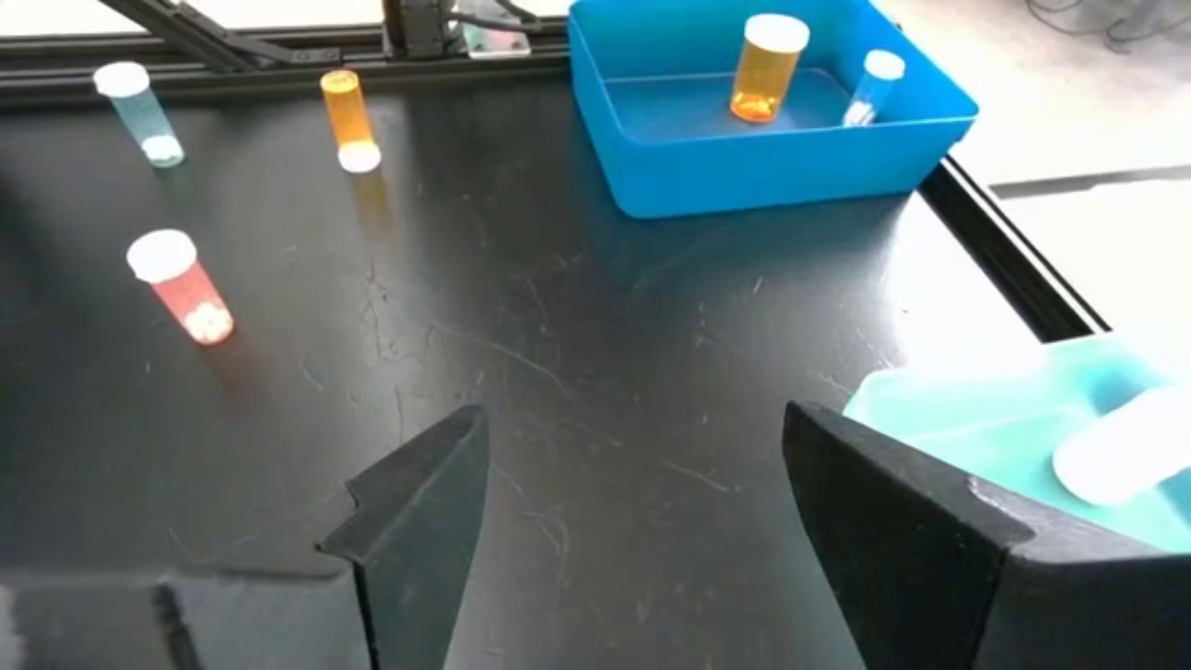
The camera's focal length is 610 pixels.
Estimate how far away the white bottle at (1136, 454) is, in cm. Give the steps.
True span: about 3.8 cm
Edge pixels: (1112, 412), (1155, 486)
Apparent span = sqrt((1155 - 1112)^2 + (486 - 412)^2) = 86 px
Depth = focal length * true span / apparent span = 610 * 3.8 / 86 = 27.0 cm
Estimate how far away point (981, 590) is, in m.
0.061
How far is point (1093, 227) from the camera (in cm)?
175.0
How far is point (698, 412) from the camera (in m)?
0.321
